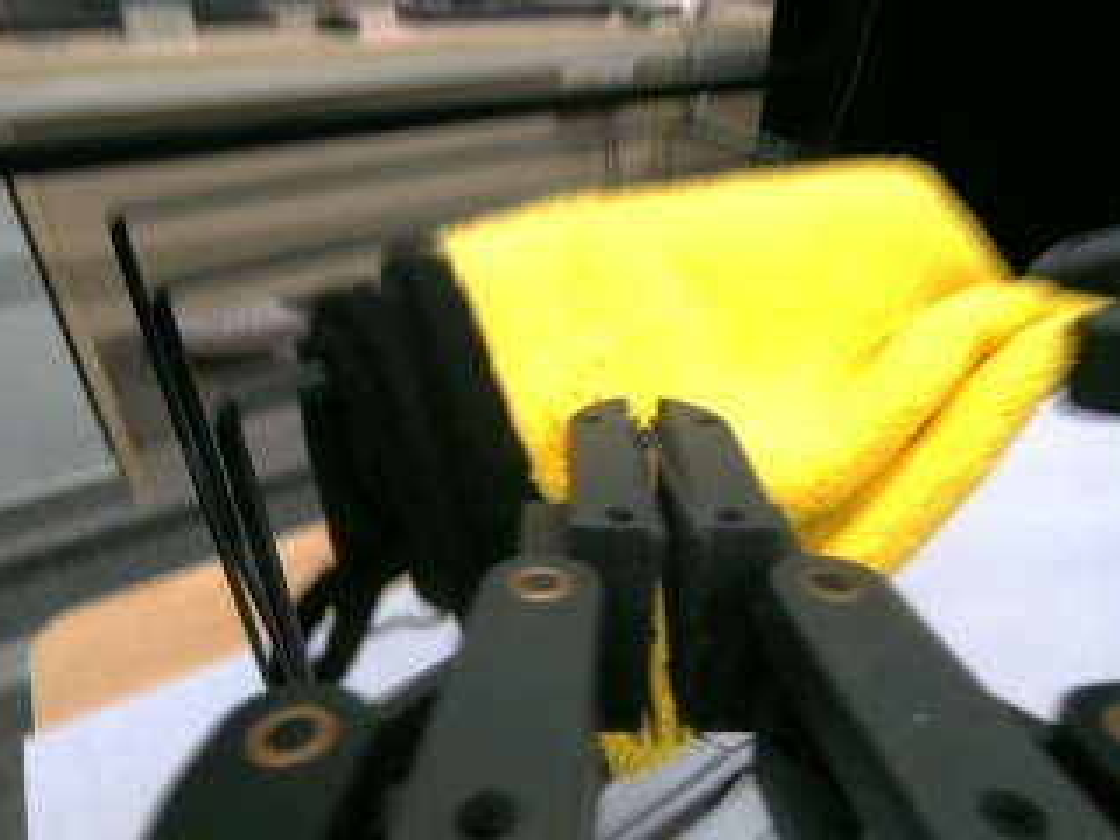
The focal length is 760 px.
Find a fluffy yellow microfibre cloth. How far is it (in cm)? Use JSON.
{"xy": [792, 295], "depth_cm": 17.7}
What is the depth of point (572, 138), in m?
1.559
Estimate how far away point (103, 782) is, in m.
0.337
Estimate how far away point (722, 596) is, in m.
0.078
